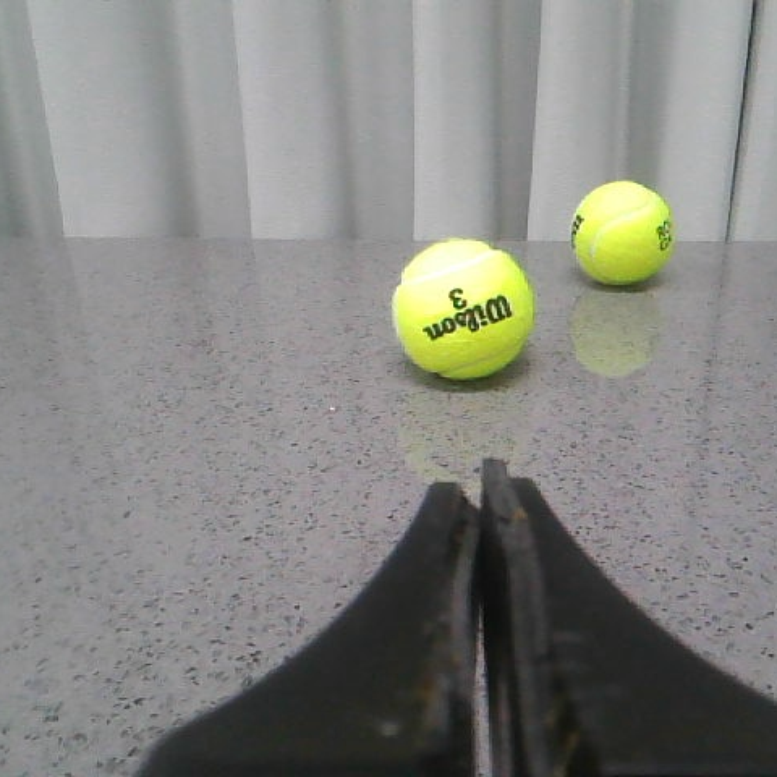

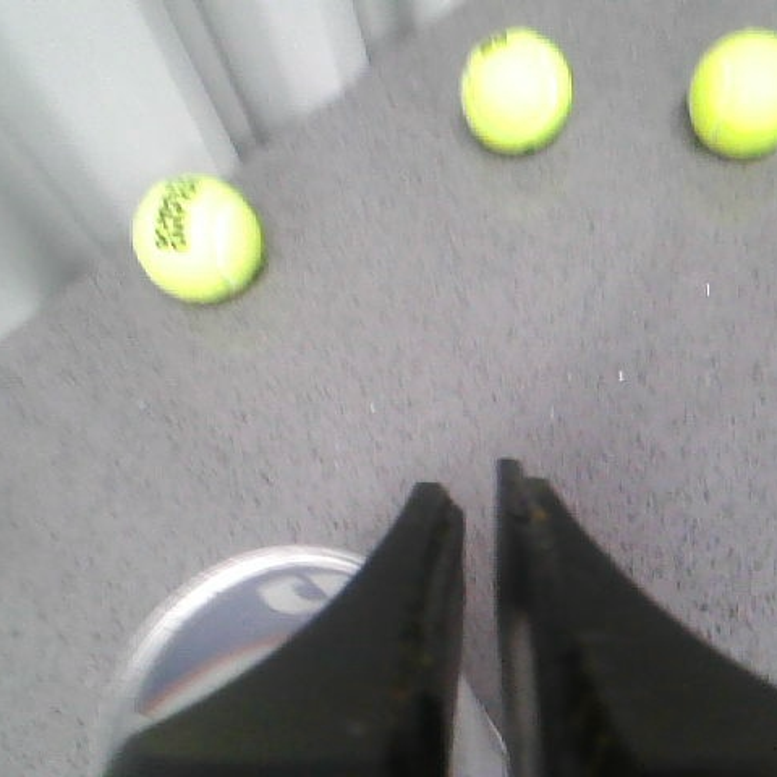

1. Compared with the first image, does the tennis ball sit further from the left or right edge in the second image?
right
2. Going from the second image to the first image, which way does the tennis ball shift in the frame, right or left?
right
